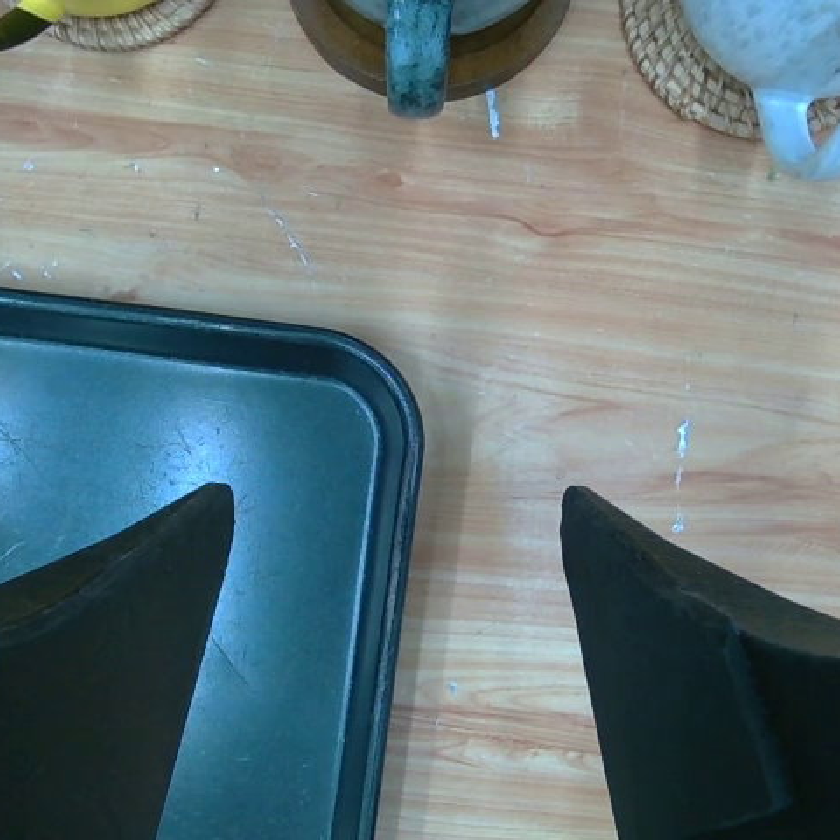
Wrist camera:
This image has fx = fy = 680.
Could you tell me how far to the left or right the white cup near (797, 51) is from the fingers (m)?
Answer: 0.117 right
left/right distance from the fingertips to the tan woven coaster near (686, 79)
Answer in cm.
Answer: 10.2 right
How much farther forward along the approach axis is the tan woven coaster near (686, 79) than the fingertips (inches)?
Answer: 6.7
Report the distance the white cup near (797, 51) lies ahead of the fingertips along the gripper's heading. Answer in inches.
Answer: 5.1
